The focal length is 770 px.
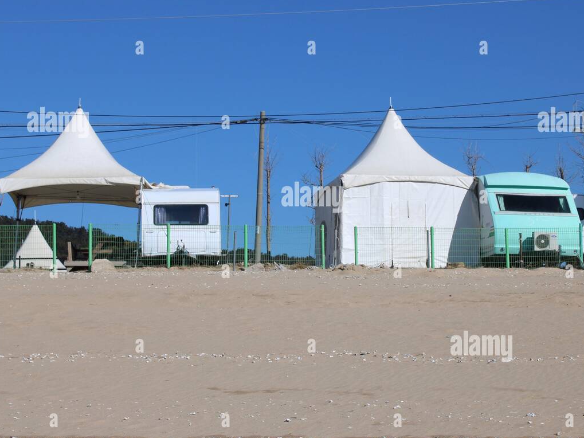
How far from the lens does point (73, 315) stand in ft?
45.2

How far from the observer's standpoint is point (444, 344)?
11.8m

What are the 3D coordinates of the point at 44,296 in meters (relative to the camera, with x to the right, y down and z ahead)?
(-4.76, 1.50, 15.03)

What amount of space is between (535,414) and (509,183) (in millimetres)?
14505

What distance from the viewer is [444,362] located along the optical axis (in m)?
10.8

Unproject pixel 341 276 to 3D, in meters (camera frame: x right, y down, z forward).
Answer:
(1.14, 1.34, 17.92)

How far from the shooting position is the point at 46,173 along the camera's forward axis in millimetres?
22374

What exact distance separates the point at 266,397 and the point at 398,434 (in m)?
2.11

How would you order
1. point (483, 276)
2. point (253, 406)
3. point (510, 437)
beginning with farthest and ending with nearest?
point (483, 276) → point (253, 406) → point (510, 437)

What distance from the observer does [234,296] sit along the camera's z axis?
15.2m

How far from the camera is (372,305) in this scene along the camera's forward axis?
1464 cm

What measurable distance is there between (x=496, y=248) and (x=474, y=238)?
1.28m

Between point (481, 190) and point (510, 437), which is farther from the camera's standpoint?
point (481, 190)

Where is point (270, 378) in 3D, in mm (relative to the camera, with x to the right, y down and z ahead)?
(-278, 2032, 9888)

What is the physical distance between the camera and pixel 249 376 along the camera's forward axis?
393 inches

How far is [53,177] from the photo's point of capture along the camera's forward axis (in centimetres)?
2218

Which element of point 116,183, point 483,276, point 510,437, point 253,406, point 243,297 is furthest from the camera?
point 116,183

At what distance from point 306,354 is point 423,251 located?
37.0 feet

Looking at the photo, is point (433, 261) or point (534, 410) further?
point (433, 261)

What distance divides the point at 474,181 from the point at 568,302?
868 cm

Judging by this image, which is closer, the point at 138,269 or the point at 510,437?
the point at 510,437

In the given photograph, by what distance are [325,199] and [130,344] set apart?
40.7ft

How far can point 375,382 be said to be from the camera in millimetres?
9611
